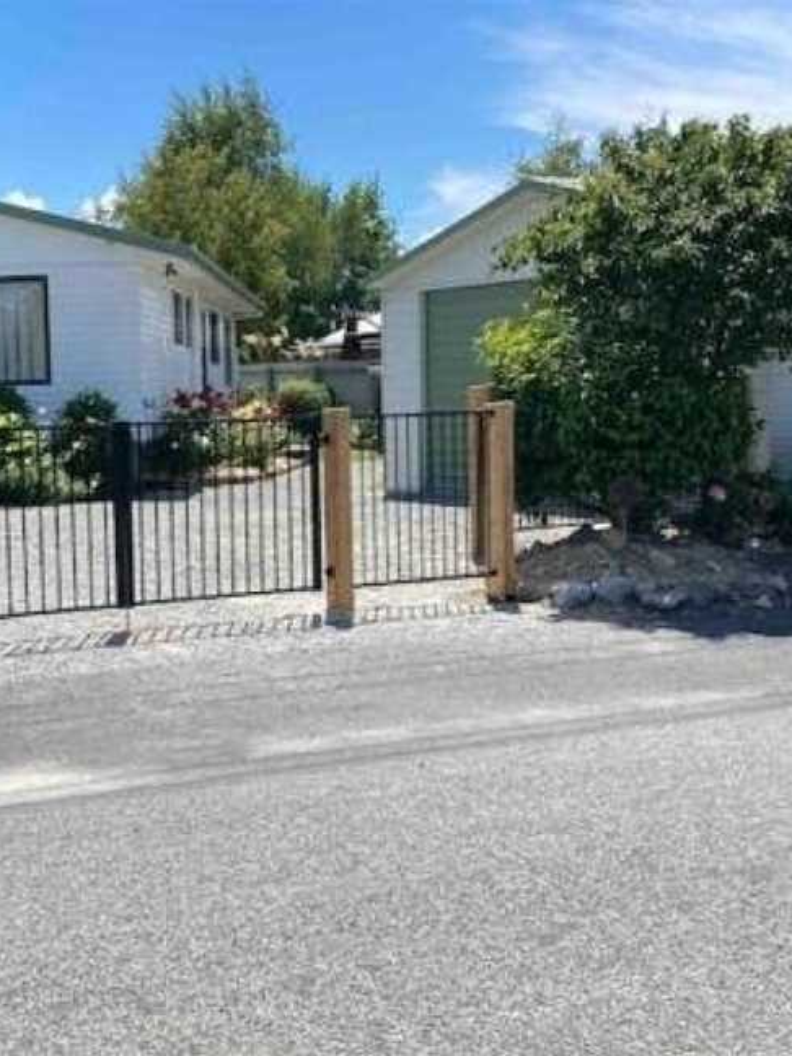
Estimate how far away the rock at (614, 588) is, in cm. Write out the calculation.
Opposite edges: (592, 588), (635, 588)
True span ≈ 31.0 cm
Span in pixels = 635 − 592 = 43 px
Focal length ≈ 1540 px
Depth = focal length × true span ÷ span in pixels = 1540 × 31.0 ÷ 43 = 1110.2 cm
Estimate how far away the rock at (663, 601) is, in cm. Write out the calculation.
Opposite edges: (638, 598), (690, 600)
True span ≈ 37.3 cm
Span in pixels = √((690 − 638)² + (600 − 598)²) = 52 px
Depth = focal length × true span ÷ span in pixels = 1540 × 37.3 ÷ 52 = 1104.7 cm
